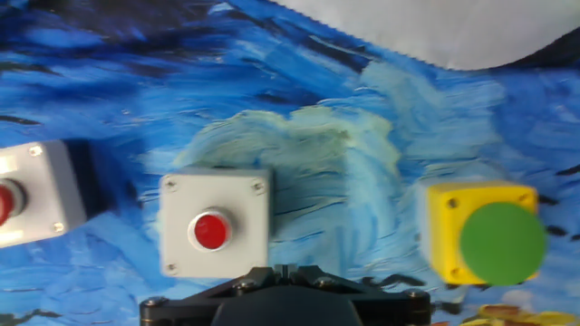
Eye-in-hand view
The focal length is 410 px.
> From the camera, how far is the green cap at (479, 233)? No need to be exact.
Its depth is about 284 mm.
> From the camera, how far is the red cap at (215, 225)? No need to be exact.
Its depth is about 274 mm.
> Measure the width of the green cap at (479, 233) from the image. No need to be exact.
Something like 59 mm.
